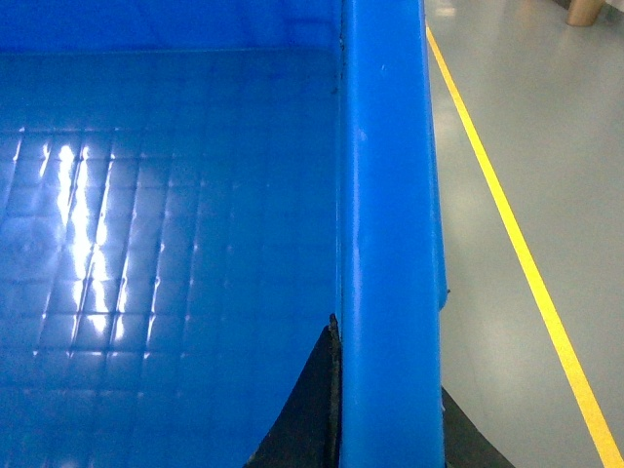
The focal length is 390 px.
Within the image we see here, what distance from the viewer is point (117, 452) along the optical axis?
0.675 ft

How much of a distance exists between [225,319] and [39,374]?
0.114 meters

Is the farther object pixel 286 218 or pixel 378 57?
pixel 286 218

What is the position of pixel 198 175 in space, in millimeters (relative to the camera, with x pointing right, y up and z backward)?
(-76, 42, -247)

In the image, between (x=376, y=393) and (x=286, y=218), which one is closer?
(x=376, y=393)

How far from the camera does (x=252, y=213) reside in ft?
0.779

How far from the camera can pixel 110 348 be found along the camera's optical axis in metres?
0.224

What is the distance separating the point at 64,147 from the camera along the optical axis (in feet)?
0.858

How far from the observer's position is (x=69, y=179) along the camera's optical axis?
0.829ft

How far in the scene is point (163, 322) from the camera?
221mm

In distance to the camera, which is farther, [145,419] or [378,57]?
[145,419]

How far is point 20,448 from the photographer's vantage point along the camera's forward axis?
0.214 meters

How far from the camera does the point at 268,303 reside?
0.732 feet

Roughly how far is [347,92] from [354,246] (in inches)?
1.30

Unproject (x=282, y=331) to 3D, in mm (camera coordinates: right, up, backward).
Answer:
(-21, -51, -221)

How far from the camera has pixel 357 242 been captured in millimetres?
68

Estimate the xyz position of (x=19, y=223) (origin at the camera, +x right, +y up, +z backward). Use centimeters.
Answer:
(-19.4, 1.2, -25.0)

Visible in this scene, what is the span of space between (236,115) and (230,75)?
0.108 feet

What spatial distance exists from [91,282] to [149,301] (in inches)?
1.61

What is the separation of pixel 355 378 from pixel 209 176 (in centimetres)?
20.6

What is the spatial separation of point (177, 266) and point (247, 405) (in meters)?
0.089
